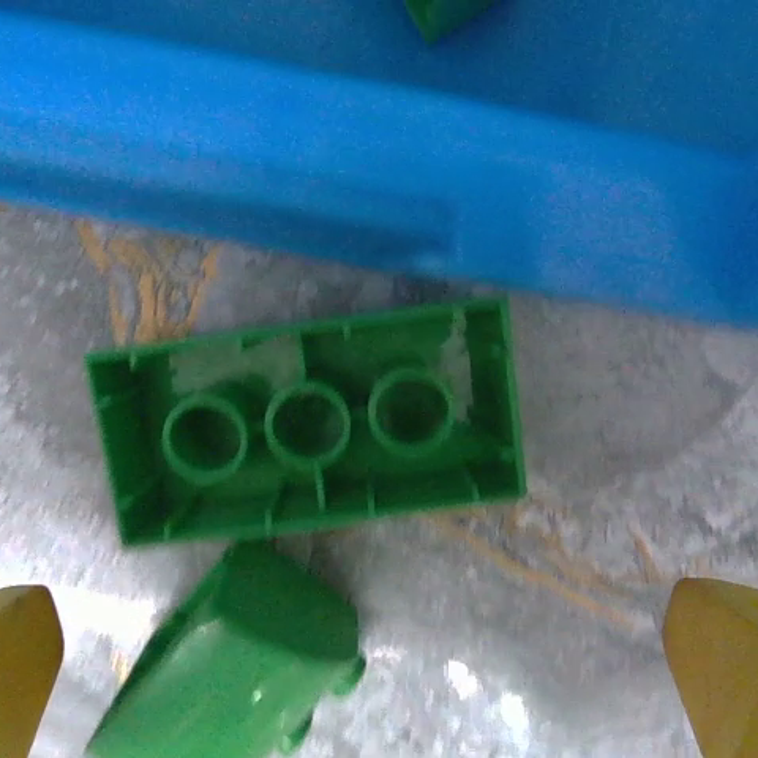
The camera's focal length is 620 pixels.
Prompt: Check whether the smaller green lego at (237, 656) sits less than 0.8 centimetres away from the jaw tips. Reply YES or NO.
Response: NO.

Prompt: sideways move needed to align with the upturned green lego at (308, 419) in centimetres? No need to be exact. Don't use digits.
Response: Left by one centimetre.

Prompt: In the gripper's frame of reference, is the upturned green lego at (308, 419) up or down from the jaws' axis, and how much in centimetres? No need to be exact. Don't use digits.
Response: Up by two centimetres.

